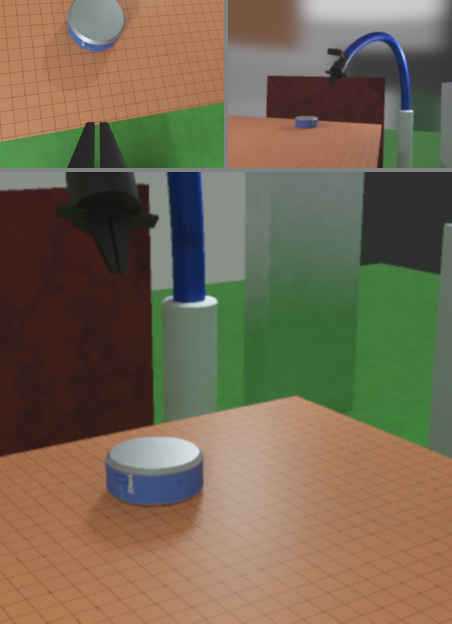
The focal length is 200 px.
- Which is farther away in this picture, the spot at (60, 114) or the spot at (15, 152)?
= spot at (15, 152)
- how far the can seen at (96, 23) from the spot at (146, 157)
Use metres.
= 0.998
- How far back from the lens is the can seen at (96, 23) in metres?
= 0.281
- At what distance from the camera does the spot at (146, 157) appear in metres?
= 1.119
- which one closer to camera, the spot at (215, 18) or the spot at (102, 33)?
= spot at (102, 33)
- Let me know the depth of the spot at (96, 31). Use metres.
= 0.278
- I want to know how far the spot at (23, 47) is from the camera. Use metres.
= 0.285
